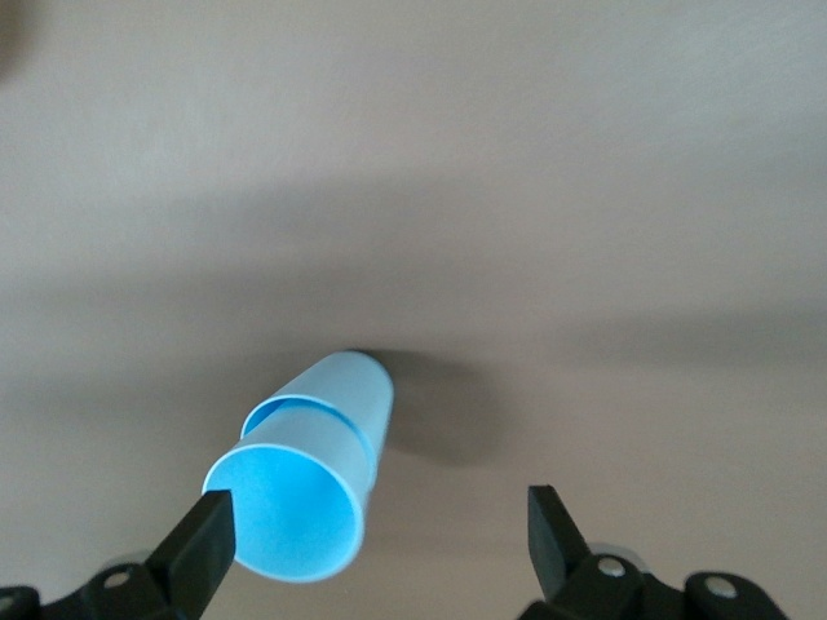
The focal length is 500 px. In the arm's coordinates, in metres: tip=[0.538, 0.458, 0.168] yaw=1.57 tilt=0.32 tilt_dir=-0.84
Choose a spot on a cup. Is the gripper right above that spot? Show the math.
Cup: pixel (300, 470)
Spot straight below the gripper: (457, 326)
Error right in the image: about -0.072 m
Error up in the image: about -0.057 m
Image right, in the arm's axes = (cos(yaw), sin(yaw)) = (cos(1.57), sin(1.57)) = (0.001, 1.000)
Image up, in the arm's axes = (-sin(yaw), cos(yaw)) = (-1.000, 0.001)
Move = error right * image right + error up * image up = -0.072 * (0.001, 1.000) + (-0.057) * (-1.000, 0.001) = (0.057, -0.072) m
Goal = tip + move = (0.538, 0.458) + (0.057, -0.072) = (0.595, 0.386) m
Distance to move = sqrt(0.057^2 + (-0.072)^2) = 0.092 m
Lined up (within 0.02 m)? 0.092 >= 0.02, so no
